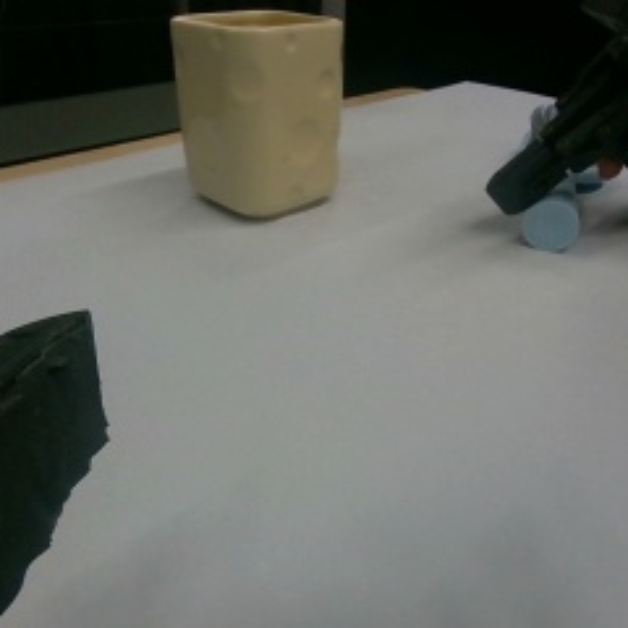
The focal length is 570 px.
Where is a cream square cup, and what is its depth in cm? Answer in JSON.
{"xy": [255, 58], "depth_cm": 30.6}
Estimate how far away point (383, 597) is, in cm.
15.4
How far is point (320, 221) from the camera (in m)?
0.36
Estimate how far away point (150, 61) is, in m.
2.10
